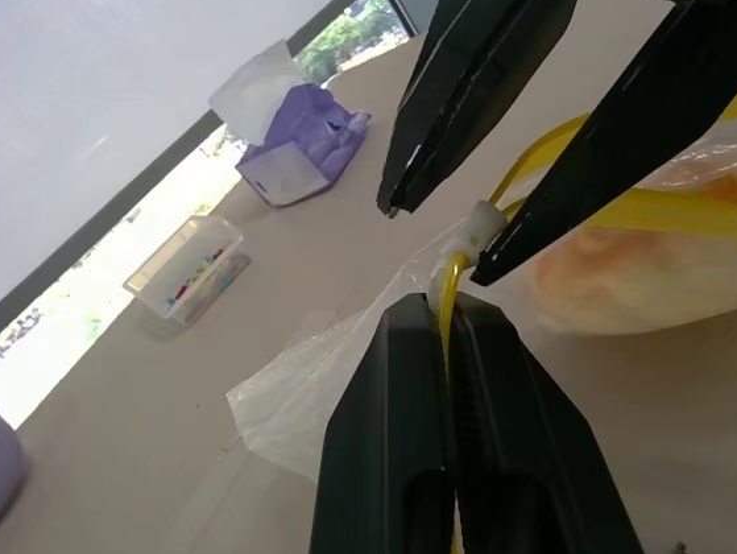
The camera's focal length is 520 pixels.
1. In terms of distance to the camera, which is greater: the surface at x=13, y=273 or the orange snack near x=650, y=247?
I think the surface at x=13, y=273.
2. What is the depth value of the surface at x=595, y=136? Give it in centimeters. Round it.
8 cm from the camera.
3. Please report the distance between the lens and the surface at x=645, y=318. Give it in centimeters. Round it.
Estimated at 16 cm.
4. How far from the camera would you say the surface at x=152, y=348 is? Give it in centimeters. Round it.
Depth: 46 cm.
5. Work out how far the surface at x=162, y=252 is from the camera's viewpoint. Give it in centimeters. Round it.
The depth is 51 cm.
